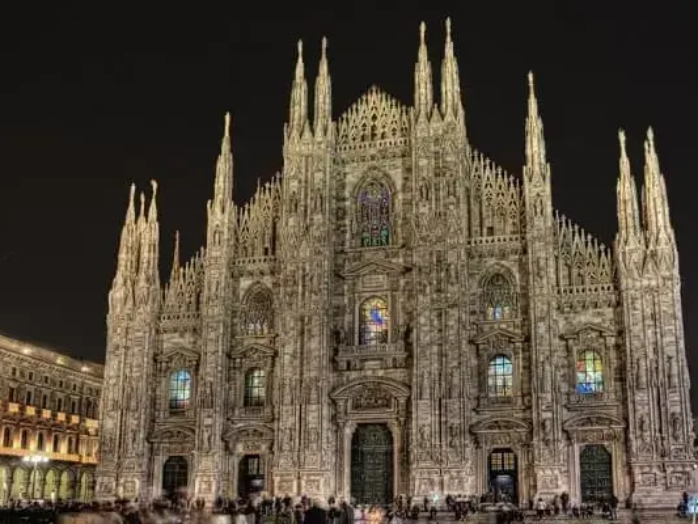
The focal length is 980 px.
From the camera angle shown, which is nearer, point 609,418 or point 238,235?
point 609,418

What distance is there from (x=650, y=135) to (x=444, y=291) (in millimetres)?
14287

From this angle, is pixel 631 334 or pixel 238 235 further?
pixel 238 235

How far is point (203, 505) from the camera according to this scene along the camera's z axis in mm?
50911

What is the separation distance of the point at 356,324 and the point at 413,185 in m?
8.59

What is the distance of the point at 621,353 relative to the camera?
51.1 metres

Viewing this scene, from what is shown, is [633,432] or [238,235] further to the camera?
[238,235]

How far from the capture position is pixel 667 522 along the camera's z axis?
132 ft

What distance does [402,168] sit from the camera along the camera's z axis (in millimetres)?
57560

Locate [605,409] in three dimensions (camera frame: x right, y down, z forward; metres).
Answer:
(13.28, 7.62, 50.59)

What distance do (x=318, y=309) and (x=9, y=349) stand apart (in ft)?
116

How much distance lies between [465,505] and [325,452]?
8.64m

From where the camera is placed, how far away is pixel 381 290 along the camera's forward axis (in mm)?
56093

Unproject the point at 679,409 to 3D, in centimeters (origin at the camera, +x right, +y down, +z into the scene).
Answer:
(1647, 735, 4880)

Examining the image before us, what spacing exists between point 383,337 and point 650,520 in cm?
1841

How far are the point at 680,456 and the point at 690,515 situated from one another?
145 inches

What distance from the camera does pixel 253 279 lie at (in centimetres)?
5869

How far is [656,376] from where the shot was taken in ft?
163

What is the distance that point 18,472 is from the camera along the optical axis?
3148 inches

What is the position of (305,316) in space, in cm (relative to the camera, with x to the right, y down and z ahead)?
(-247, 310, 5581)

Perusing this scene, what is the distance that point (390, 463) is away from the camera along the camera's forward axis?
54.1 meters
